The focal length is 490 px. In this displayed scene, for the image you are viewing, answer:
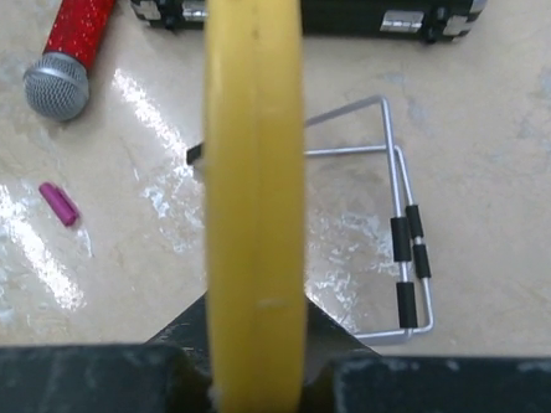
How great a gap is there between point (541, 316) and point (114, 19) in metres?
0.442

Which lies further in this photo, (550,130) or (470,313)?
(550,130)

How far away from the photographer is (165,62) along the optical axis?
0.435 m

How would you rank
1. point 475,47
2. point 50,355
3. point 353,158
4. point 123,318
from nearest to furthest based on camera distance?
point 50,355 → point 123,318 → point 353,158 → point 475,47

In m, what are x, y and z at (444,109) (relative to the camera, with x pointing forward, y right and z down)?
(0.422, 0.145, -0.083)

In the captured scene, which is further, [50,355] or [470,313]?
[470,313]

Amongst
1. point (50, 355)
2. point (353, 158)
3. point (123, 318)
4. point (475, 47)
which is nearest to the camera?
point (50, 355)

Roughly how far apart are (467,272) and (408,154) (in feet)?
0.347

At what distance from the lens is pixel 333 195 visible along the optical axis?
39.8 cm

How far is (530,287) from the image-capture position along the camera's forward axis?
378 mm

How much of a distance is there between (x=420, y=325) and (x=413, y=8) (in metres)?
0.251

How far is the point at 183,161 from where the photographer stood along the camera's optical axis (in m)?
0.407

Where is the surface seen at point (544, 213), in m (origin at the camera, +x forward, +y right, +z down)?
(0.395, 0.216, 0.006)

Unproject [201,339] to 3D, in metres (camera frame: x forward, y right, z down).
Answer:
(0.083, -0.013, 0.023)

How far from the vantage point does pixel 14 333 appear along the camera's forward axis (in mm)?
365

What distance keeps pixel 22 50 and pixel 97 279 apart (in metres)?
0.229

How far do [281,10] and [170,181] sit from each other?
35.5cm

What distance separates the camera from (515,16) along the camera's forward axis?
451 millimetres

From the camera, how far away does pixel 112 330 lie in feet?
1.202

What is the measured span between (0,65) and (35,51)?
0.109ft

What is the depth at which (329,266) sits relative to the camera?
1.251 feet

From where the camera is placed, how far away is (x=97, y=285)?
1.234ft
